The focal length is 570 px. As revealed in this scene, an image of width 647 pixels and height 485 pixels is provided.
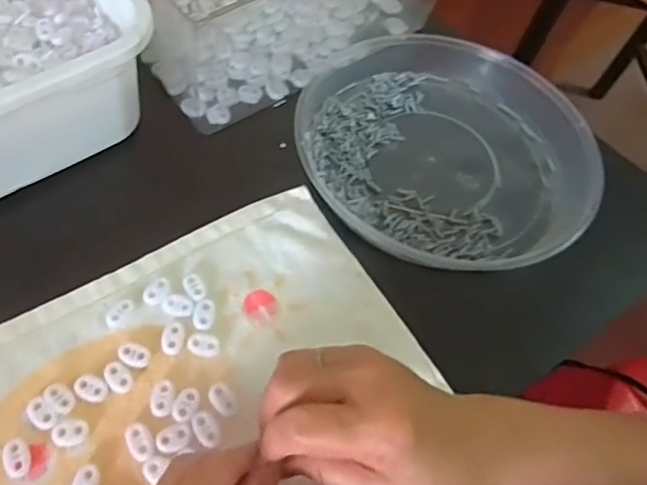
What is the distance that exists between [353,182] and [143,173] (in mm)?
188

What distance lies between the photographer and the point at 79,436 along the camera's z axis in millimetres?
350

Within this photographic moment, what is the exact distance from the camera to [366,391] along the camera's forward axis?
29.1cm

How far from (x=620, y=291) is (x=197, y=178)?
1.260 meters

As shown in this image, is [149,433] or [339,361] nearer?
[339,361]

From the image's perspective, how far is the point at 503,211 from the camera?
488 mm

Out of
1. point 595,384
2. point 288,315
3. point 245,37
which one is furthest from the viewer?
point 595,384

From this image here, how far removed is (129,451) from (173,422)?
3.1 cm

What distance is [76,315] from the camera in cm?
38.9

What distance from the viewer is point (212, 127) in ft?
1.604

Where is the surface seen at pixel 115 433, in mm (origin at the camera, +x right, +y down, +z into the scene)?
(-133, 120, 360)

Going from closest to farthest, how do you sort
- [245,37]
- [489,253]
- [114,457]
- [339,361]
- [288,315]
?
[339,361] → [114,457] → [288,315] → [489,253] → [245,37]

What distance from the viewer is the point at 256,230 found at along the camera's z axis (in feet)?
1.450

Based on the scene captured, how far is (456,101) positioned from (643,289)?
3.581 ft

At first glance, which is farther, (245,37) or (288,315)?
(245,37)

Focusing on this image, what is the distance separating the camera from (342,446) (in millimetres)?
280

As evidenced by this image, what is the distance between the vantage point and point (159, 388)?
0.371m

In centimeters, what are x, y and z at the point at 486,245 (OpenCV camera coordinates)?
(12.0, -0.1, 46.8)

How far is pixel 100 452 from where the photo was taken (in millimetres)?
352

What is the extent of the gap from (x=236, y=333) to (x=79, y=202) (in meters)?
0.192

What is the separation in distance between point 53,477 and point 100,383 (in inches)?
2.30

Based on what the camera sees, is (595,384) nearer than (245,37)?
No

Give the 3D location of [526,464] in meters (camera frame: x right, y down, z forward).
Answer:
(0.099, 0.110, 0.330)
